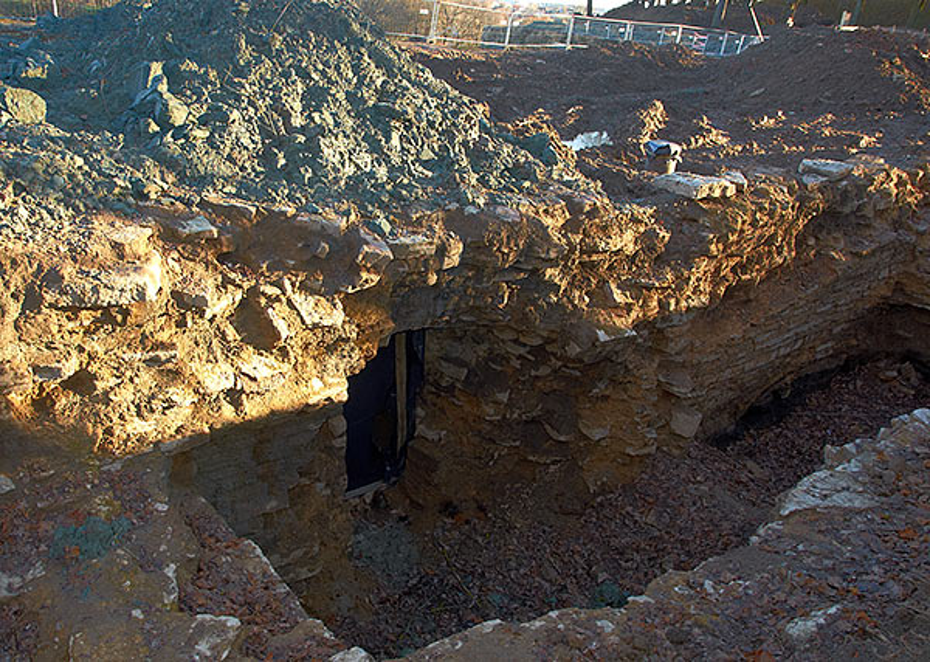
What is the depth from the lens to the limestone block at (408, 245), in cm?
436.3
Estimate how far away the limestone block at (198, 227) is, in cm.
387.9
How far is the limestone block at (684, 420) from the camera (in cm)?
591.8
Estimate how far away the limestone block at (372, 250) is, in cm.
419.1
